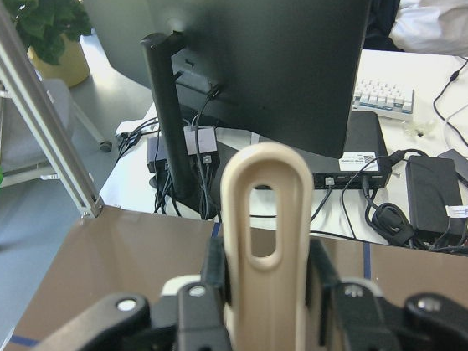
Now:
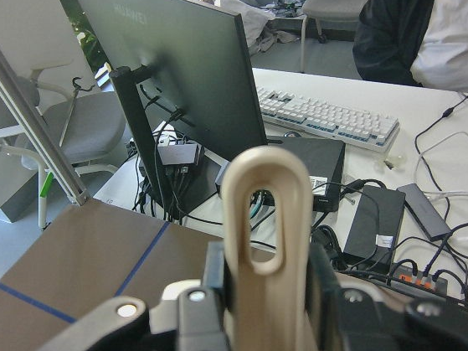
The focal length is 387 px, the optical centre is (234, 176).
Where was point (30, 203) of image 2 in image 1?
out of view
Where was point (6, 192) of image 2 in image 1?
out of view
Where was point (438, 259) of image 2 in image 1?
out of view
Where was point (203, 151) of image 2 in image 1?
[218, 136]
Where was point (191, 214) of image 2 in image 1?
hidden
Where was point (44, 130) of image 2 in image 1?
[53, 117]
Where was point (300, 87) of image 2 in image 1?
hidden
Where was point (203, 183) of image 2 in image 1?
hidden
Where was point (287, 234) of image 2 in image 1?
moved
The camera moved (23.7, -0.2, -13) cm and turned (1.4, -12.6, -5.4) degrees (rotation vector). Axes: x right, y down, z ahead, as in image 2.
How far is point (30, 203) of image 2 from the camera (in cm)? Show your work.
In image 1: out of view, so can't triangulate
Depth ≈ 206.4 cm
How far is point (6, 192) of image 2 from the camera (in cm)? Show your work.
In image 1: out of view, so can't triangulate
Depth ≈ 189.7 cm
